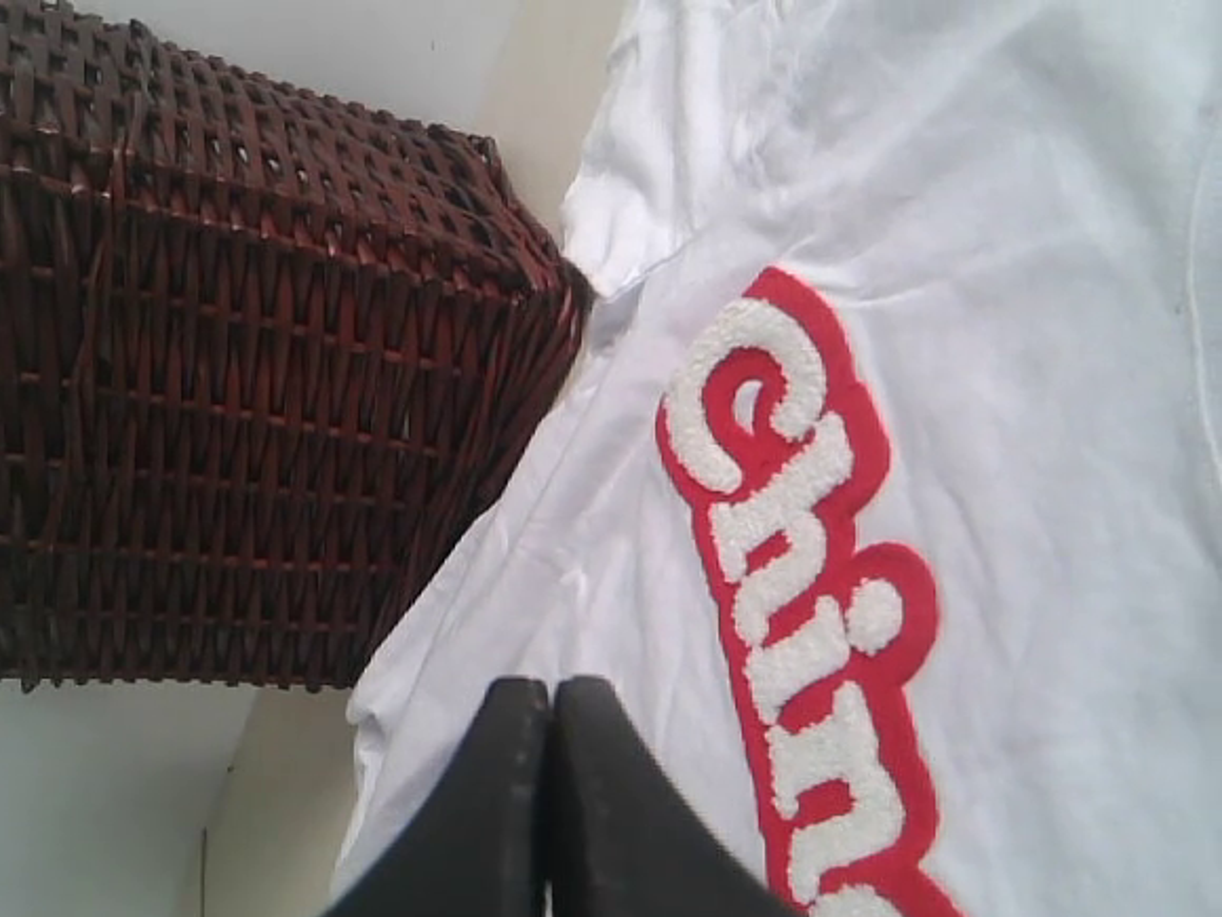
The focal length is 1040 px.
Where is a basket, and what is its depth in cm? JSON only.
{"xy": [148, 359], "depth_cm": 43.6}
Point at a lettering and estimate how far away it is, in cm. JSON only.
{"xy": [812, 612], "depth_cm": 30.3}
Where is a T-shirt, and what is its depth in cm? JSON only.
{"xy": [1054, 317], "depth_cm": 24.6}
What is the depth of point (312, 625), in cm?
53.8
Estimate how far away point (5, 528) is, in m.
0.461
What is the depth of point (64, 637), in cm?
49.9
